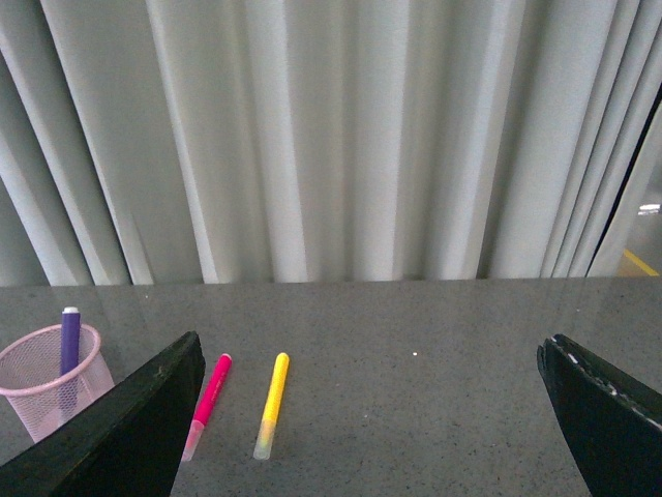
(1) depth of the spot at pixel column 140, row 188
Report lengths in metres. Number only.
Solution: 0.607
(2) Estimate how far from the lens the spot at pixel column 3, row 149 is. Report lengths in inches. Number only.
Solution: 21.0
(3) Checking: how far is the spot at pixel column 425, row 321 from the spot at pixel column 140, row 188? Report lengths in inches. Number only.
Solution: 18.0
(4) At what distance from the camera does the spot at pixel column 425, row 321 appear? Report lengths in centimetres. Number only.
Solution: 57.4
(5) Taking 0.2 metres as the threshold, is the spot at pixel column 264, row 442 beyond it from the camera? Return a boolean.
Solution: True
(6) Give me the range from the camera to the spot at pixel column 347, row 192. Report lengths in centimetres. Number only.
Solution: 64.6
